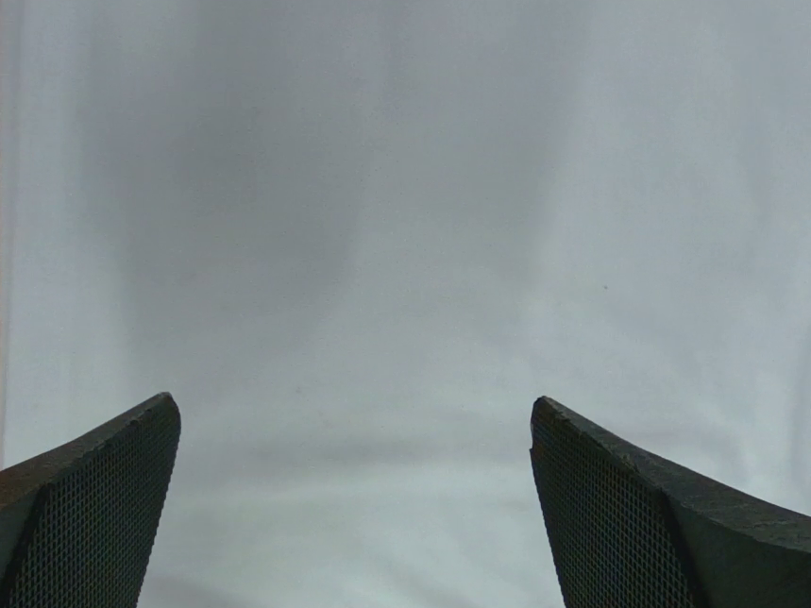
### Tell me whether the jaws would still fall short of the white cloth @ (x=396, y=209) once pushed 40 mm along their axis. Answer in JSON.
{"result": true}

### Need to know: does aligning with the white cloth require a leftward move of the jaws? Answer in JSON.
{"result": false}

